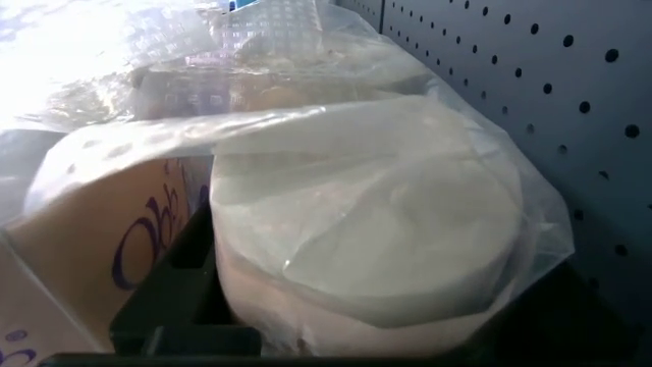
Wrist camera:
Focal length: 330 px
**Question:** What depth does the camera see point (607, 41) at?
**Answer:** 15.3 cm

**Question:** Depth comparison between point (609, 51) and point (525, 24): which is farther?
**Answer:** point (525, 24)

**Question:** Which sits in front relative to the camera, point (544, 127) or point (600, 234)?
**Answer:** point (600, 234)

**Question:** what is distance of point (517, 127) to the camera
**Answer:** 21.7 cm

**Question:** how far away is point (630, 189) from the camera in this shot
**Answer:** 15.4 cm

